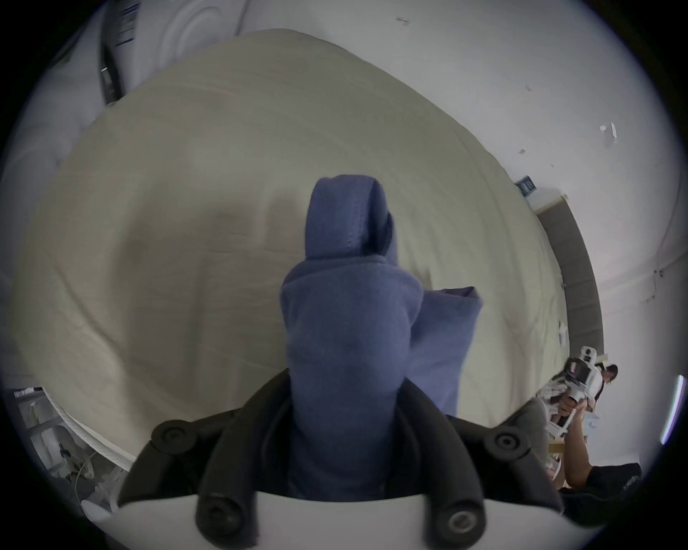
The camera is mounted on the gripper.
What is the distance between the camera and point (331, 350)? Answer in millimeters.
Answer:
68 millimeters
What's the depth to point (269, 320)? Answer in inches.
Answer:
5.6 inches
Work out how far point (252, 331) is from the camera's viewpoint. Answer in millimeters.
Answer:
135 millimeters
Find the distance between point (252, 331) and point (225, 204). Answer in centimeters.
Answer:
11.0 centimeters
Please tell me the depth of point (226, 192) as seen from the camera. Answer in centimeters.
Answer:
15.3 centimeters
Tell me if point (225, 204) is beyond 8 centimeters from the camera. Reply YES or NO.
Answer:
YES
